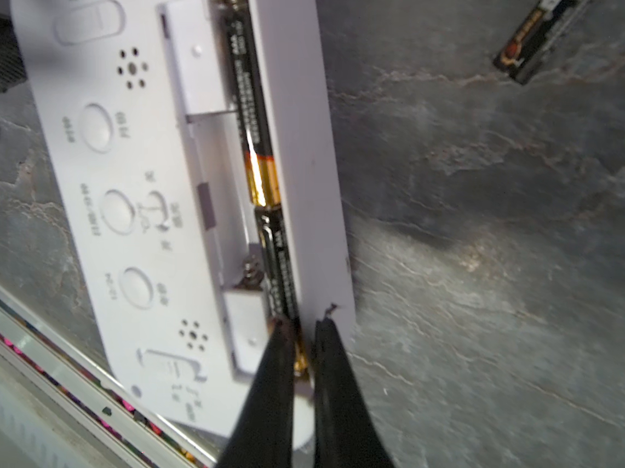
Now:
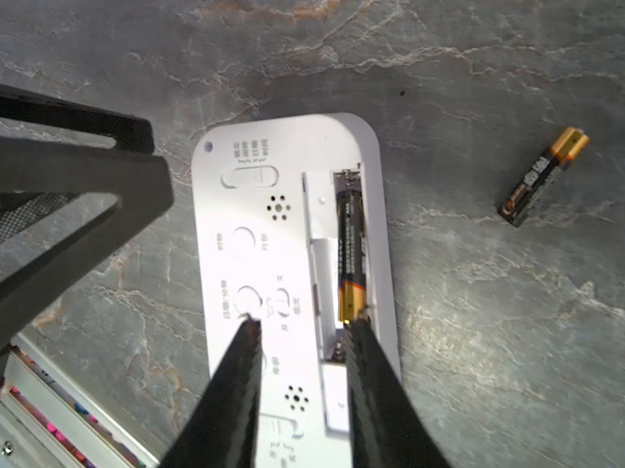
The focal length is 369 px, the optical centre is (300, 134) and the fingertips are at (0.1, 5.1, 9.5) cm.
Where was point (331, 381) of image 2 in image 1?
[238, 314]
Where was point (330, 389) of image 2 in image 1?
[237, 324]
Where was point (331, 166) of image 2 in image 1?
out of view
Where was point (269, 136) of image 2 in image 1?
out of view
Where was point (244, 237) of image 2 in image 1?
[96, 119]
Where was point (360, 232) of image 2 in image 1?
[255, 81]
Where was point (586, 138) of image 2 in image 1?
out of view
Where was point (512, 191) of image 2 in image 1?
[519, 28]
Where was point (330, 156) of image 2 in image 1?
out of view
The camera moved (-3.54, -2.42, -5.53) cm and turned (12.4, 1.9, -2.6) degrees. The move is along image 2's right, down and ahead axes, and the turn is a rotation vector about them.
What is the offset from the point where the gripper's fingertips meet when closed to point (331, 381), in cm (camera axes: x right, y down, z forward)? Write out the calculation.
Match in image 1: (238, 314)
Lens distortion: small
With the camera's turn undone = (238, 314) rotated by (-12.4, -1.9, 2.6) degrees = (204, 424)
Shift in x = 204 - 331 = -127 px
Pixels from centre = 204 - 300 = -96 px
Depth = (focal length * move right - pixels from centre * move ahead) / shift = (369 * (-3.54) - (-96) * (-5.53)) / (-127) = (-1306.26 - 530.88) / (-127) = -1837.14 / (-127) = 14.5 cm
Right of the camera: about 1.2 cm
Down from the camera: about 9.1 cm
Offset = (right, down, depth) - fingertips = (1.2, 9.1, 14.5) - (0.1, 5.1, 9.5) = (1.1, 4.0, 5.0) cm
Would closing now pinch that exact spot? no
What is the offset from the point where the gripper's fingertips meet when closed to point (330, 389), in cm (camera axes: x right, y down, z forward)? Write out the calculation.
Match in image 1: (237, 324)
Lens distortion: small
With the camera's turn undone = (237, 324) rotated by (-12.4, -1.9, 2.6) degrees = (202, 438)
Shift in x = 202 - 330 = -128 px
Pixels from centre = 202 - 300 = -98 px
Depth = (focal length * move right - pixels from centre * move ahead) / shift = (369 * (-3.54) - (-98) * (-5.53)) / (-128) = (-1306.26 - 541.94) / (-128) = -1848.2 / (-128) = 14.4 cm
Right of the camera: about 1.2 cm
Down from the camera: about 9.3 cm
Offset = (right, down, depth) - fingertips = (1.2, 9.3, 14.4) - (0.1, 5.1, 9.5) = (1.1, 4.2, 4.9) cm
Would closing now pinch that exact spot? no
